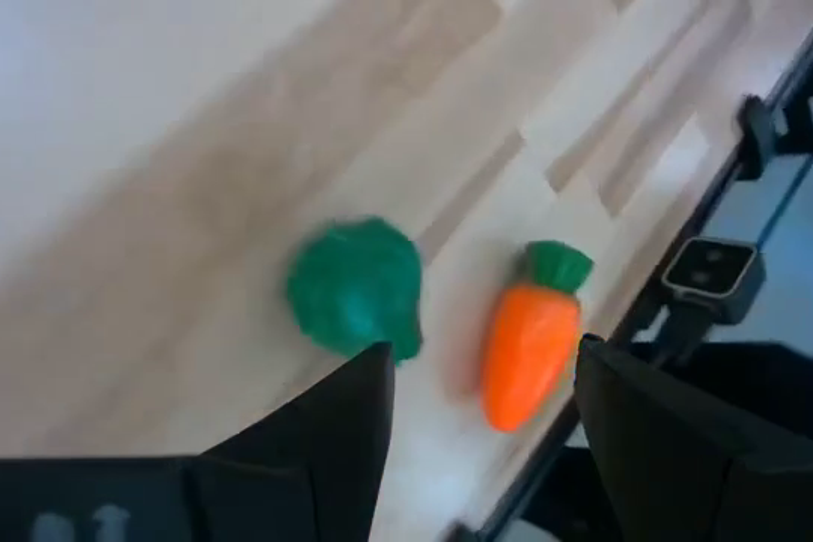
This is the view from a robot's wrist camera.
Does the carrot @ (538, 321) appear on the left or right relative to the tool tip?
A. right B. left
A.
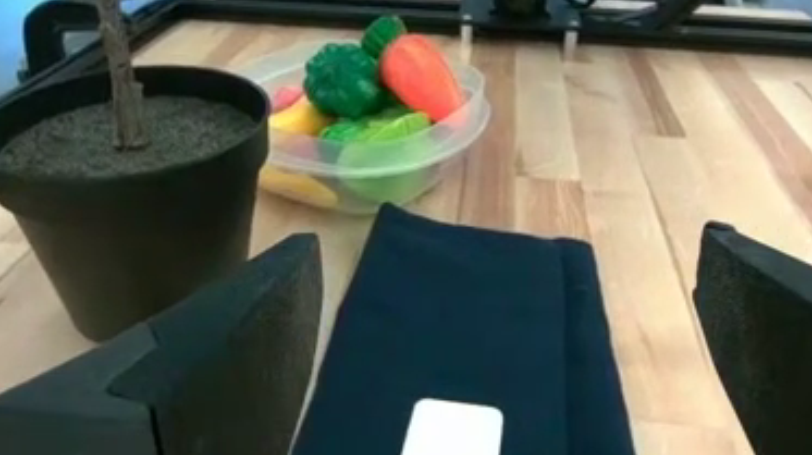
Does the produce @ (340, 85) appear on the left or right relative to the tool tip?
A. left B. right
A.
